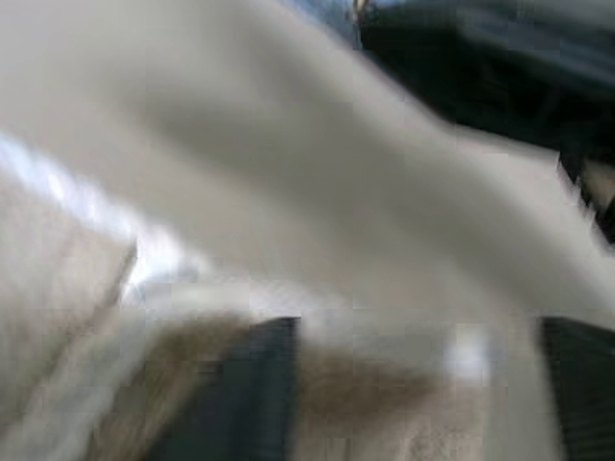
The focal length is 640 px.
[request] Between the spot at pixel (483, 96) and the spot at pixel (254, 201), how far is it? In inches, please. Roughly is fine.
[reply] My estimate is 4 inches.
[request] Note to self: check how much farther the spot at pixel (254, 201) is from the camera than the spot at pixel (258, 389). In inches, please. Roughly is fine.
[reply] Around 5 inches, I think.
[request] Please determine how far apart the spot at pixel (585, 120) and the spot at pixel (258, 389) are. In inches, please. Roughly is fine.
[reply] My estimate is 4 inches.
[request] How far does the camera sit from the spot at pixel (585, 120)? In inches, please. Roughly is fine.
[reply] Maybe 5 inches.
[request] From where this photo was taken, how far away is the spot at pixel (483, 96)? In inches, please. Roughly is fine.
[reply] The depth is 5 inches.
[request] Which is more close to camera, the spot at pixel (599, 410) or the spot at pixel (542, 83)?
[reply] The spot at pixel (599, 410) is nearer.
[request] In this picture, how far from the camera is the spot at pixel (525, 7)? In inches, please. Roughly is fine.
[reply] That's 5 inches.
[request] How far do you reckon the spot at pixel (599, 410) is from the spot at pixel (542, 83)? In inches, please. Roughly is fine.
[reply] ~3 inches
